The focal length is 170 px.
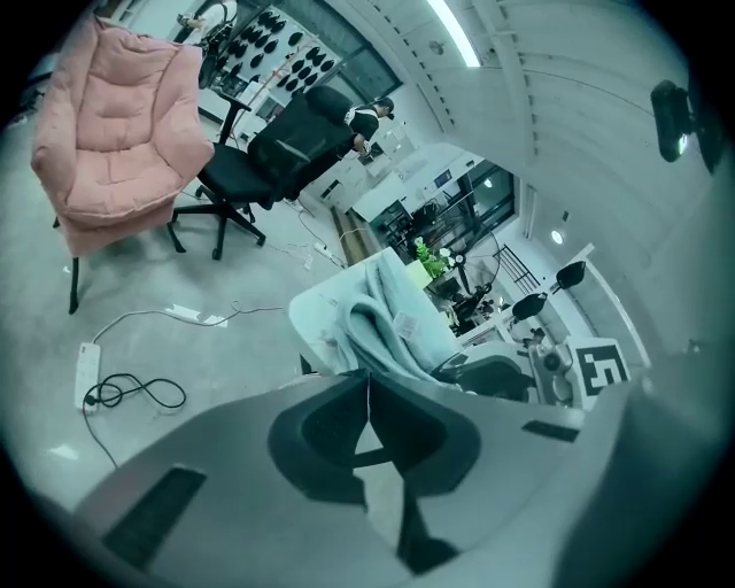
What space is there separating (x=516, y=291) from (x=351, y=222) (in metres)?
6.186

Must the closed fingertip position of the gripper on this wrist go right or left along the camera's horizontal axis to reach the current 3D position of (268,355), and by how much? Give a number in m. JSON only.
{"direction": "left", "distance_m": 0.504}

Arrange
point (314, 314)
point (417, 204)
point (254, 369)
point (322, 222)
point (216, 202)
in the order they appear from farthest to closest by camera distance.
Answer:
1. point (417, 204)
2. point (322, 222)
3. point (216, 202)
4. point (254, 369)
5. point (314, 314)

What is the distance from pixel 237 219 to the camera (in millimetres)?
928

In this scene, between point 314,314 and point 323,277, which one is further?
point 323,277

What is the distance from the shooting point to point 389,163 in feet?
8.386

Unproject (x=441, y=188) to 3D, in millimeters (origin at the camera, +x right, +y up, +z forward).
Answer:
(1795, 2417, 3598)

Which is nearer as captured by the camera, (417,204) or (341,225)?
(341,225)

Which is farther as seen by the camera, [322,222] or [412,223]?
[412,223]

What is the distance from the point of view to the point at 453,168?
126.47 inches

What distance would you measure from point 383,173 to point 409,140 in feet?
2.384

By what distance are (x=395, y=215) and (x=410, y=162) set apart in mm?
1209

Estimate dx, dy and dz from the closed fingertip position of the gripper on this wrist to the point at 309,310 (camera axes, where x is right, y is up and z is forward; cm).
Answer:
(-6.1, 3.4, 4.6)

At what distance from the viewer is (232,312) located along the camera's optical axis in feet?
2.447

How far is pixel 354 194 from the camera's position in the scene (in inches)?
112.03

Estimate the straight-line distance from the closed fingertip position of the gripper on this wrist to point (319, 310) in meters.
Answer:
0.083

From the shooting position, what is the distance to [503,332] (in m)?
1.014

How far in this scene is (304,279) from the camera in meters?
1.339

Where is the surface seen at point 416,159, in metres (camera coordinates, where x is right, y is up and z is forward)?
(0.946, 2.480, 2.748)

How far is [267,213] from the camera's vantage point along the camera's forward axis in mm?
1411

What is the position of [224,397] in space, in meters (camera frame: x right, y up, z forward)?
(-0.571, -0.436, 0.515)

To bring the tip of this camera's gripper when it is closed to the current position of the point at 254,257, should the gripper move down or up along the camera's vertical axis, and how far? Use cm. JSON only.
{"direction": "up", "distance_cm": 27.3}

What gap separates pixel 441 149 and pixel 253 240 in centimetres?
385.2

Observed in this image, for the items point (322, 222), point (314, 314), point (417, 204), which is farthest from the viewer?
point (417, 204)

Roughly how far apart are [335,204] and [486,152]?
106.22 inches

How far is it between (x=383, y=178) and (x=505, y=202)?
517.3 cm

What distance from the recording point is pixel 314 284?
1.399 metres
